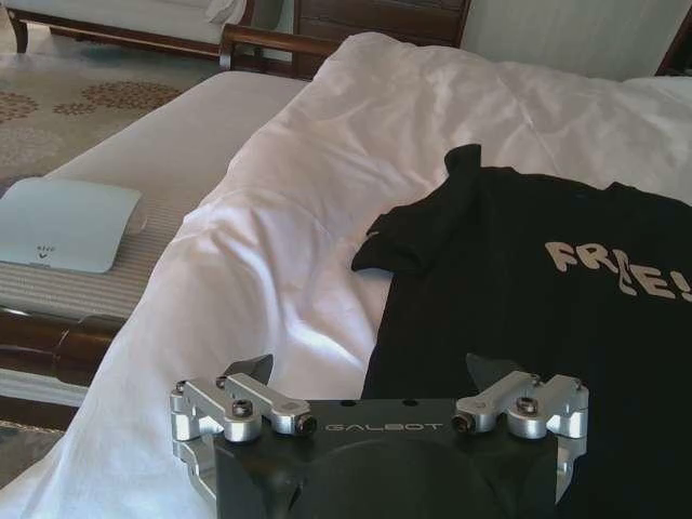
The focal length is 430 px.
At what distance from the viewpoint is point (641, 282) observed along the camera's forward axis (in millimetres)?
453

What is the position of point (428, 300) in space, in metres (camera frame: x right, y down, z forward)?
(0.073, 0.031, 0.384)

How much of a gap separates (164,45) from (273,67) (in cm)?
88.6

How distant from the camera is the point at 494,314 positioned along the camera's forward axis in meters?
0.376

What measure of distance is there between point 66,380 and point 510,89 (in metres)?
1.142

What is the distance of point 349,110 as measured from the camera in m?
0.750

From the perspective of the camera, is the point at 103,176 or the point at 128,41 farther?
the point at 128,41

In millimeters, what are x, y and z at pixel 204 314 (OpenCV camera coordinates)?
(-101, 35, 300)

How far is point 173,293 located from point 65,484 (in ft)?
0.455

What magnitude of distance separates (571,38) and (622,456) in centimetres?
370.3

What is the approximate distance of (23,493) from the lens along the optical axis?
0.677 ft

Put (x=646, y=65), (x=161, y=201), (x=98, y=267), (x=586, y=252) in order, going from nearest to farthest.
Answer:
1. (x=586, y=252)
2. (x=98, y=267)
3. (x=161, y=201)
4. (x=646, y=65)

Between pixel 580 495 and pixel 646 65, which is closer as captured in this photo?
pixel 580 495

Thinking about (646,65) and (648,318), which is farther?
(646,65)

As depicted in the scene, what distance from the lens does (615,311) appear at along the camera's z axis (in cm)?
40.6

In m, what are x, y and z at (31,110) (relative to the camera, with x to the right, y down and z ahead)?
(-1.655, -0.809, 2.216)

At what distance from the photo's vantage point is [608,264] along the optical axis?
45.8 centimetres

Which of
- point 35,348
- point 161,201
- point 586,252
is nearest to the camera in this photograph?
point 35,348

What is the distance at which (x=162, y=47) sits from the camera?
290.2 centimetres

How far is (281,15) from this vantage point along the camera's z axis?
10.530 ft

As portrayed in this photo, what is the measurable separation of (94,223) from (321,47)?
1284 millimetres

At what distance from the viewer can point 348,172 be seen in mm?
552

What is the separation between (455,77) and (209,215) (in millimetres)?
920
